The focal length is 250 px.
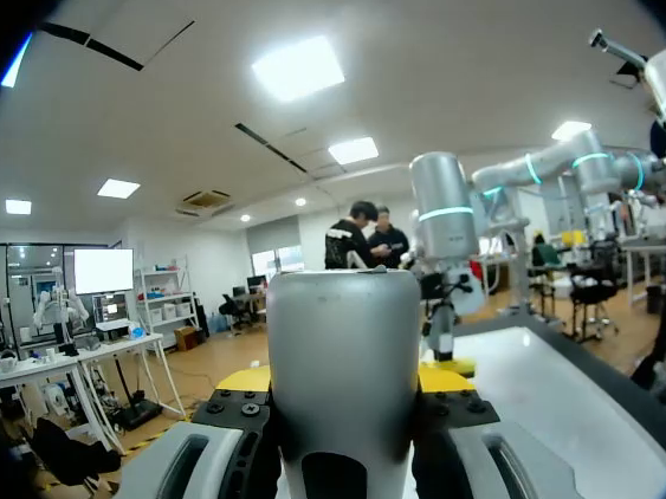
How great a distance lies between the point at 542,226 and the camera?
143.10 inches

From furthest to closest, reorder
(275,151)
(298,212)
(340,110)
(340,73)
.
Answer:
(298,212) > (275,151) > (340,110) > (340,73)

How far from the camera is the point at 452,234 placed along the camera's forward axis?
36.8 cm

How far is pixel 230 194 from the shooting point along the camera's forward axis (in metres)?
4.034

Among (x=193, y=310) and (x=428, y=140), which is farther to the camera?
(x=193, y=310)

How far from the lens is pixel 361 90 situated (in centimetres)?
205.8

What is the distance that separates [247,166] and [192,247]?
2.609 m

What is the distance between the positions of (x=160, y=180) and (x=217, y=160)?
941 millimetres

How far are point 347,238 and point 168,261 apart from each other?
4.028 meters

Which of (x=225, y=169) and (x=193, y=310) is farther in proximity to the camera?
(x=193, y=310)

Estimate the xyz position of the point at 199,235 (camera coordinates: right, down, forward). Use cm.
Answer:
(-293.1, -32.1, 494.1)

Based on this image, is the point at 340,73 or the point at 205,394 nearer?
the point at 340,73

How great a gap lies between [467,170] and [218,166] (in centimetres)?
435.8

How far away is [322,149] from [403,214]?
2.357 meters

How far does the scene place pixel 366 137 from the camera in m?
3.029

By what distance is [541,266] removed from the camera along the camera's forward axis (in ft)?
6.291

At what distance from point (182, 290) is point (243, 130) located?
11.779 feet

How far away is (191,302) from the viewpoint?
171.83 inches

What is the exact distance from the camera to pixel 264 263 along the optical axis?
557.7cm

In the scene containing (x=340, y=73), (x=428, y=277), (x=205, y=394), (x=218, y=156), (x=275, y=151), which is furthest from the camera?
(x=275, y=151)

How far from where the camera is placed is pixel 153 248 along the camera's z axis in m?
3.947

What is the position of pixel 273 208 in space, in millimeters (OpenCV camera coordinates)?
(-1222, -843, 5035)

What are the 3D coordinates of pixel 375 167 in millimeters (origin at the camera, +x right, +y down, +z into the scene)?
(697, -1383, 4003)
